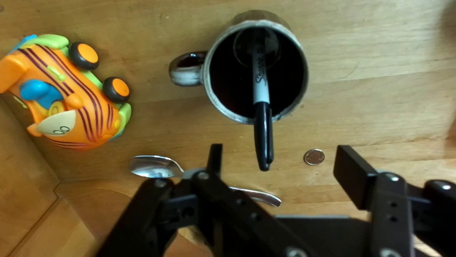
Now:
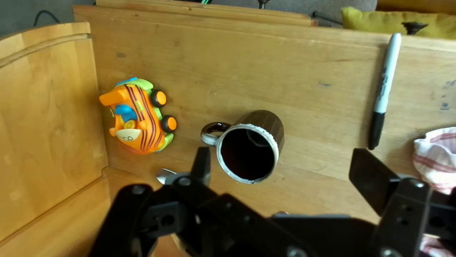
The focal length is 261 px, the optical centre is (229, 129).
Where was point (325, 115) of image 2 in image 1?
out of view
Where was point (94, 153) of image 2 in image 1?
[30, 173]
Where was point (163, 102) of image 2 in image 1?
[93, 59]
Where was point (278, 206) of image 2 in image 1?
[304, 144]
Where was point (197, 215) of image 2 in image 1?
on the gripper
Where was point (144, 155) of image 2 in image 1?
[100, 147]
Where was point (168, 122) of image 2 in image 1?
[113, 86]
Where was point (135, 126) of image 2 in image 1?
[64, 108]
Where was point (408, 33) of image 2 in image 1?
out of view
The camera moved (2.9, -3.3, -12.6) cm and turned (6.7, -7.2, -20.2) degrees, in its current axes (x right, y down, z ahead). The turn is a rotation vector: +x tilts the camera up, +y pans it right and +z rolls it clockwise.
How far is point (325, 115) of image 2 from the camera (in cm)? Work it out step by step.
Match in image 1: out of view, so can't triangulate
Depth: about 34.2 cm
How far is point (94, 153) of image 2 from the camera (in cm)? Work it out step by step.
Match in image 1: (30, 173)
Lens distortion: small
Corrected for the turn = (30, 173) rotated by (-6.7, 7.2, 20.2) degrees = (68, 138)
Disparity in x = 68 - 94 = -26 px
Pixels from centre = 68 - 229 = -161 px
Depth = (focal length * move right - pixels from centre * move ahead) / disparity = (261 * 2.9 - (-161) * (-12.6)) / (-26) = (756.9 - 2028.6) / (-26) = -1271.7 / (-26) = 48.9 cm
